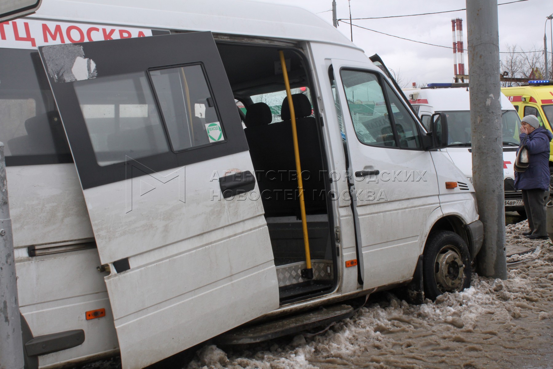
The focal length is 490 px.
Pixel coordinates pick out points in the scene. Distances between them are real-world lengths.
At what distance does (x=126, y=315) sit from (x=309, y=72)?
228cm

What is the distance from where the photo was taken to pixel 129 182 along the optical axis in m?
2.72

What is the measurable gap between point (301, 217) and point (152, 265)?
186cm

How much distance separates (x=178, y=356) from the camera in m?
3.34

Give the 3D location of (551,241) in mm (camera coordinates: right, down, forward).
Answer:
(3644, 756, 6492)

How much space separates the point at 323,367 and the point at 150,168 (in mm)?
1776

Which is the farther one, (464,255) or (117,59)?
(464,255)

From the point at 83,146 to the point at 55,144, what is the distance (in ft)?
0.46

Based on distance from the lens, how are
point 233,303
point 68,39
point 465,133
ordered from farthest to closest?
point 465,133 → point 233,303 → point 68,39

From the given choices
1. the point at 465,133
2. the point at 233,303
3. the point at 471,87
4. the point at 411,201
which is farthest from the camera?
the point at 465,133

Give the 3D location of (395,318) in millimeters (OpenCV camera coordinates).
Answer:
(1024, 1154, 4223)

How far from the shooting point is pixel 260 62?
15.1 feet

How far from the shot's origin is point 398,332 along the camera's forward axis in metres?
3.96

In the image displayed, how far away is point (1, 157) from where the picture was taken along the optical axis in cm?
188

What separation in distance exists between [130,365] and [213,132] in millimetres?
1444

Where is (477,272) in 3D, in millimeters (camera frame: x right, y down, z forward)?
(2206, 967, 5379)

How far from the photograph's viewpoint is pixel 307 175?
4.51 metres

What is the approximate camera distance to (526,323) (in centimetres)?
407

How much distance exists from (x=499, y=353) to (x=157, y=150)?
2795 mm

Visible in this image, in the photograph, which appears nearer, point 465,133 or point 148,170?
point 148,170

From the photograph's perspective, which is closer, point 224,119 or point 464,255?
point 224,119

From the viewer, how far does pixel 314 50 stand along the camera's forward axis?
387cm

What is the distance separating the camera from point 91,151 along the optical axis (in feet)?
8.56
